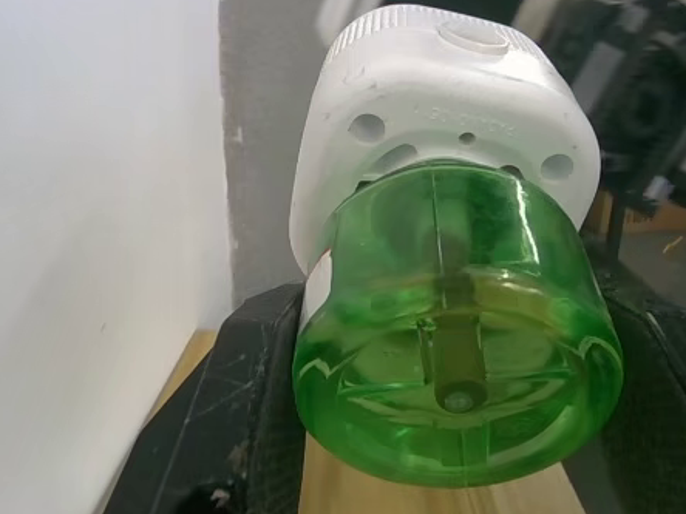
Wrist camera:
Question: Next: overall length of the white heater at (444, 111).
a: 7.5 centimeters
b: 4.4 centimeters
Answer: a

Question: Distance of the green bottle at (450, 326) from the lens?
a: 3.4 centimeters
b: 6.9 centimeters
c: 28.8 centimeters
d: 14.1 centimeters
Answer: b

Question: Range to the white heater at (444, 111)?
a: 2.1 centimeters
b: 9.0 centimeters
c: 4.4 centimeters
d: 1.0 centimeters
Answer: b

